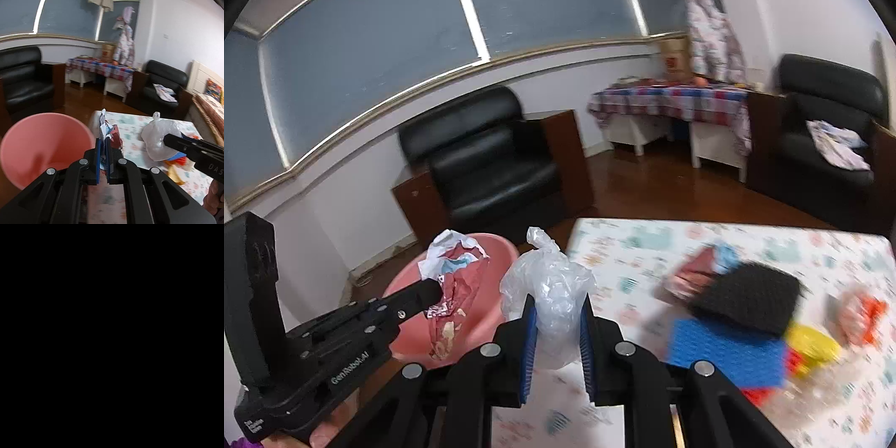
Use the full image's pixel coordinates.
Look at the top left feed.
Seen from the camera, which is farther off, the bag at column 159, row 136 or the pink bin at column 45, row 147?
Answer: the pink bin
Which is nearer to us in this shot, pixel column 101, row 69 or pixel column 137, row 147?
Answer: pixel column 137, row 147
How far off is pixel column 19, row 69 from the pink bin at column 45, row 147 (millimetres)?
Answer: ~1206 mm
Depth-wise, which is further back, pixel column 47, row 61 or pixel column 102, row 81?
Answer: pixel column 102, row 81
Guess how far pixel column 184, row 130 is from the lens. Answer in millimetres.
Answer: ~415 mm
